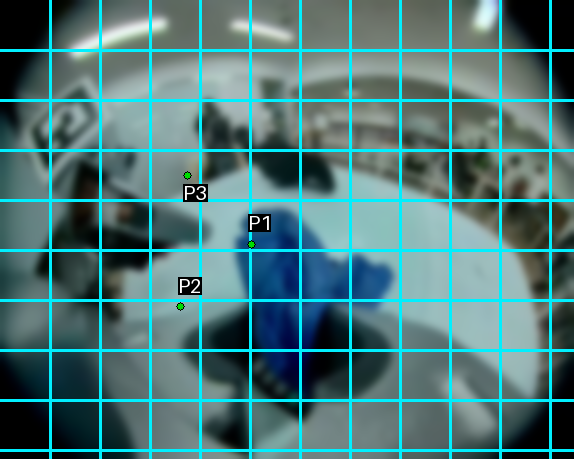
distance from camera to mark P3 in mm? 2346 millimetres
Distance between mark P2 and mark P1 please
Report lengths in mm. 192 millimetres
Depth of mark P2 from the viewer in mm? 156 millimetres
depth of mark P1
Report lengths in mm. 79 millimetres
